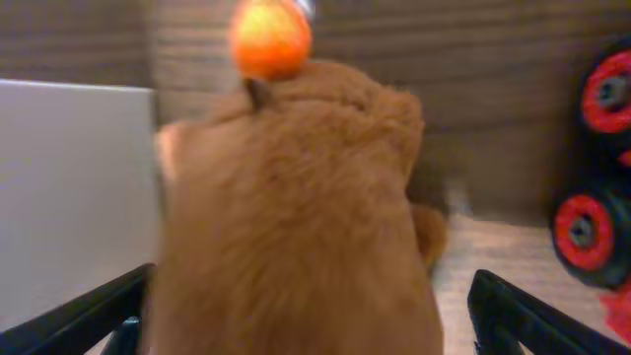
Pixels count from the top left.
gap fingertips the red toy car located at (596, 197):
8.9 centimeters
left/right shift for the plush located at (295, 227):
Left by 0.4 centimeters
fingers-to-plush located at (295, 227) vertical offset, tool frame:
Up by 2.4 centimeters
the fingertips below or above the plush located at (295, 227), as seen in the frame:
Below
